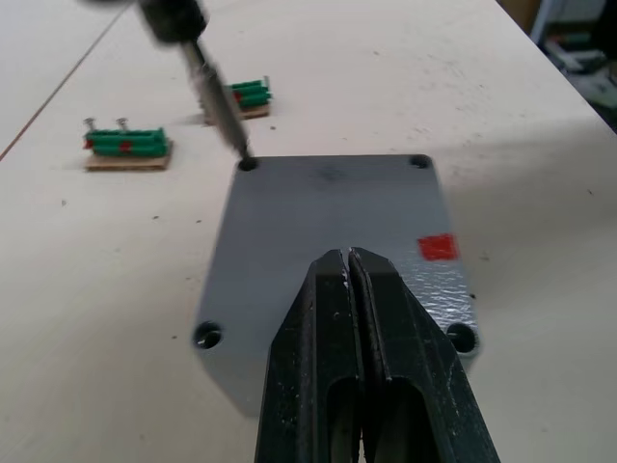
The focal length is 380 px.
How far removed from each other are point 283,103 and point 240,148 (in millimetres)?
144

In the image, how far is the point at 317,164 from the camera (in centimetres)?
13.4

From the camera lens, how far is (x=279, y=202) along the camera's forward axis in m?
0.123

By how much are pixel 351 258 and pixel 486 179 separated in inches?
5.65

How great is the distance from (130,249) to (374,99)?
0.594 ft

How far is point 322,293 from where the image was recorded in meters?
0.074

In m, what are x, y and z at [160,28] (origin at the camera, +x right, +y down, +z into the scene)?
(-0.035, -0.047, 0.088)

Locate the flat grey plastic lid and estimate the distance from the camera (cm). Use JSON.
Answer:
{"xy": [333, 227], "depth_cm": 11.6}

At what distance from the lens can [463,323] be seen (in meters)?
0.090

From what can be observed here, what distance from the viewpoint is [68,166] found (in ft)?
0.743

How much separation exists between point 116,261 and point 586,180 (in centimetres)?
24.4

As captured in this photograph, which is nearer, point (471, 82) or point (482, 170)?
point (482, 170)

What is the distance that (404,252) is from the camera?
110mm

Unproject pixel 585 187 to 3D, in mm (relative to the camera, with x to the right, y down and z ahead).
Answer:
(146, -22, 198)

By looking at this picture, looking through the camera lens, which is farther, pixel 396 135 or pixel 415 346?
pixel 396 135

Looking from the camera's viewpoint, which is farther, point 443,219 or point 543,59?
point 543,59

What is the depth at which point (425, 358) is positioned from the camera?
0.061 meters

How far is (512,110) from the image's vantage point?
0.249 meters
